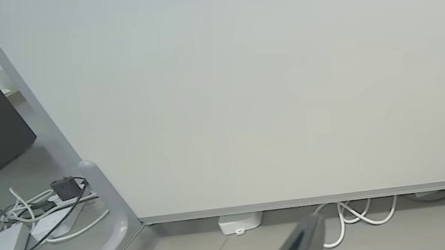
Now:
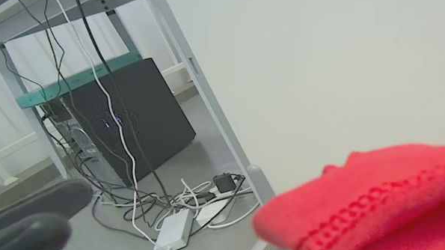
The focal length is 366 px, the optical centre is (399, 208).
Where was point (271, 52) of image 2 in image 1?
[84, 24]
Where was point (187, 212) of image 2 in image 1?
[20, 227]
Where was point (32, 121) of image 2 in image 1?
out of view
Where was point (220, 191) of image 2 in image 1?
[62, 199]
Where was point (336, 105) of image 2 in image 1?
[173, 84]
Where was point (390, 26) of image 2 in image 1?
out of view
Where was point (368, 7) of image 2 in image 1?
out of view
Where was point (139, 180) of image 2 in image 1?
out of view
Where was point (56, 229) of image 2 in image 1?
out of view
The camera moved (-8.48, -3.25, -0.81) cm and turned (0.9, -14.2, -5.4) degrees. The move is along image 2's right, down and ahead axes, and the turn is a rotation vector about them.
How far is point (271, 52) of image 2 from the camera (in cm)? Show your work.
Same point in image 1: (84, 24)
Lens distortion: too large to triangulate
Depth ≈ 69.3 cm
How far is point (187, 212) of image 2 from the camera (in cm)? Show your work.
Same point in image 1: (20, 227)
Lens distortion: too large to triangulate
Depth ≈ 128.0 cm
